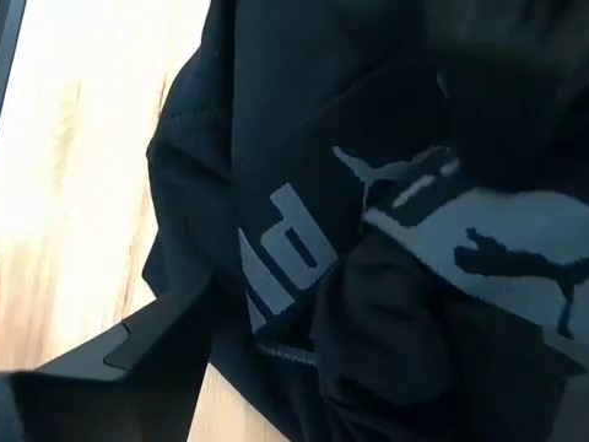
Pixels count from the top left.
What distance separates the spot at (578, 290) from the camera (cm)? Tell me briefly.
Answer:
Looking through the camera, the spot at (578, 290) is about 7.9 centimetres away.
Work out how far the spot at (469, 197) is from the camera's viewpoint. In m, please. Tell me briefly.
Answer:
The z-distance from the camera to the spot at (469, 197) is 0.085 metres.
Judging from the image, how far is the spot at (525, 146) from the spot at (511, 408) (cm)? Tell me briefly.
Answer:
A string stretched from the spot at (525, 146) to the spot at (511, 408) would measure 4.9 centimetres.
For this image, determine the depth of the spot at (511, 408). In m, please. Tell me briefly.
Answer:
The depth of the spot at (511, 408) is 0.071 metres.
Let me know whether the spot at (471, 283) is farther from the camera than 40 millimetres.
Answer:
Yes
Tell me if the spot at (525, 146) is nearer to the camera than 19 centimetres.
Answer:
Yes
